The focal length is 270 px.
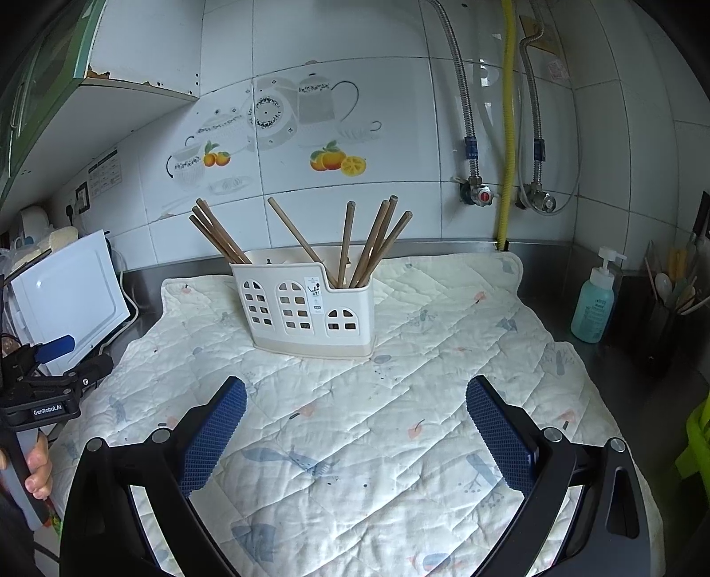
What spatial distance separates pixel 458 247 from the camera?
46.7cm

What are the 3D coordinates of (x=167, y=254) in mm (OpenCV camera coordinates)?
(-453, -114, 543)

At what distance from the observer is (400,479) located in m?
0.206

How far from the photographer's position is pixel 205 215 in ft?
0.999

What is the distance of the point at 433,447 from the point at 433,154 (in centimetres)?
45.0

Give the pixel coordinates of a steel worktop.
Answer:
(621, 377)

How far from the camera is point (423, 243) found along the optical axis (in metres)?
0.473

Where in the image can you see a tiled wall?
[405,202]

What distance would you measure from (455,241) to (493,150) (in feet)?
0.644

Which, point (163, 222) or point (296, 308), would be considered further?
point (163, 222)

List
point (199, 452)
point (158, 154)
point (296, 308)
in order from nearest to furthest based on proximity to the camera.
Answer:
point (199, 452)
point (296, 308)
point (158, 154)

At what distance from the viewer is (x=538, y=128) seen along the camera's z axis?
0.332 m

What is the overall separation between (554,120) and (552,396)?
517mm

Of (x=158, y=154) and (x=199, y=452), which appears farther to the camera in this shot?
(x=158, y=154)

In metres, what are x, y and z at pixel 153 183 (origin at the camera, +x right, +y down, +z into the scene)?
(-0.464, -0.274, 0.460)

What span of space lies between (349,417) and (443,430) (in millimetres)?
103

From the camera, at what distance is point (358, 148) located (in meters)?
0.427

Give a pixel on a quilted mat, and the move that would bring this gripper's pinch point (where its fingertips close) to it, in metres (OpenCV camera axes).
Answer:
(377, 422), offset (0.024, 0.092, 0.143)

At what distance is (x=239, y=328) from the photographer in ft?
1.543

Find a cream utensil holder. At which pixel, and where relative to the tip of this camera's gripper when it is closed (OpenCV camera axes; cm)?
[306, 311], offset (-6.2, -2.5, 22.2)

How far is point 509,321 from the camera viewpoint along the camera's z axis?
1.359 ft
